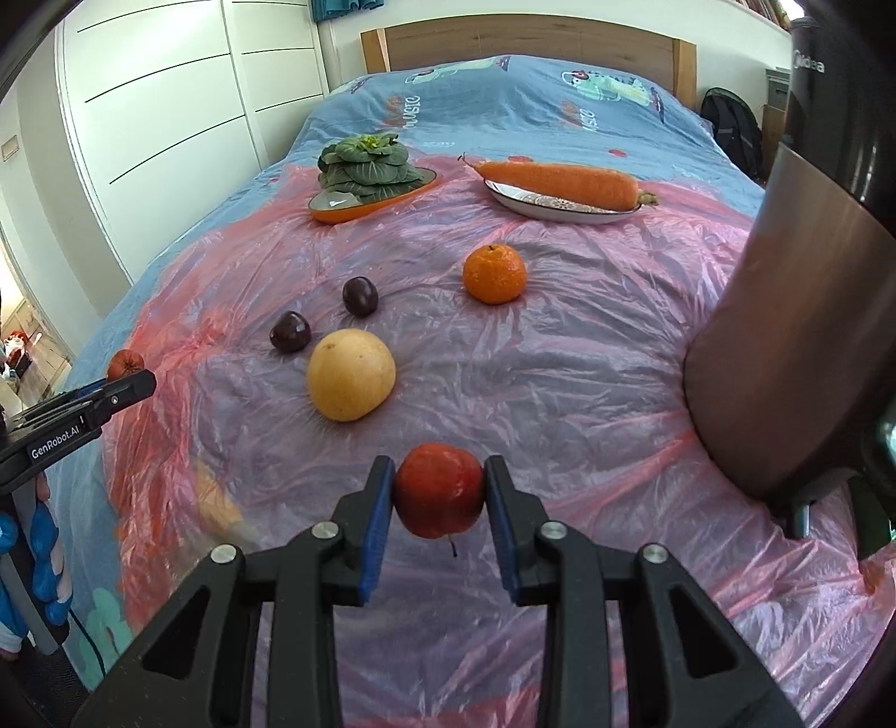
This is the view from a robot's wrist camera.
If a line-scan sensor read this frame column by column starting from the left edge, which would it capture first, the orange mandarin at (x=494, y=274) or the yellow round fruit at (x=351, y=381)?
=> the yellow round fruit
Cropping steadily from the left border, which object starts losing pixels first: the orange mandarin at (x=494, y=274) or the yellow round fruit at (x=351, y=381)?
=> the yellow round fruit
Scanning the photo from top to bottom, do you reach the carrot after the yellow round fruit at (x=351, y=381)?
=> no
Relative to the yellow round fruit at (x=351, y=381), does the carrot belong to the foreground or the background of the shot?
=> the background
